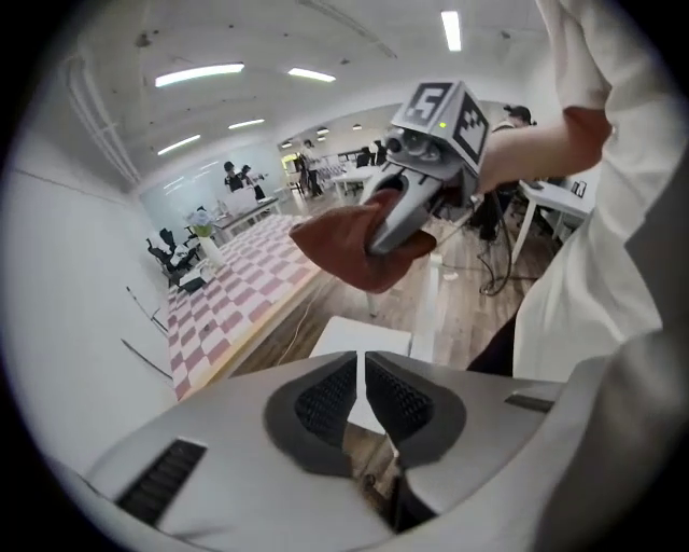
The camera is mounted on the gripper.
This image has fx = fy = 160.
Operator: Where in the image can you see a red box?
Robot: not in the image
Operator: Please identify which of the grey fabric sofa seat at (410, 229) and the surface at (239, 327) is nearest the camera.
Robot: not found
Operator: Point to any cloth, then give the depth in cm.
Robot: (355, 242), 16.1 cm
